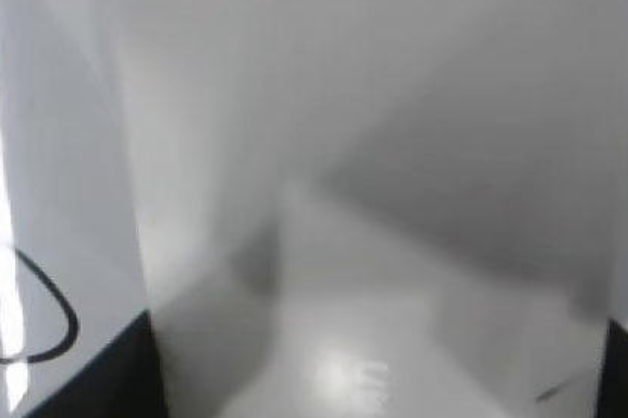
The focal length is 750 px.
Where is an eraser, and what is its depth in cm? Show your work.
Pixel: (377, 163)
Edges: (142, 251), (615, 251)
Size in the image = 615 - 142 = 473 px
Physical size ~ 6.1 cm
Depth = focal length * physical size / size in the image = 750 * 6.1 / 473 = 9.7 cm
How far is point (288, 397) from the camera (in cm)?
10.5
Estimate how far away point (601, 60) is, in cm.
8.6
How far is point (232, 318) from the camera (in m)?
0.10
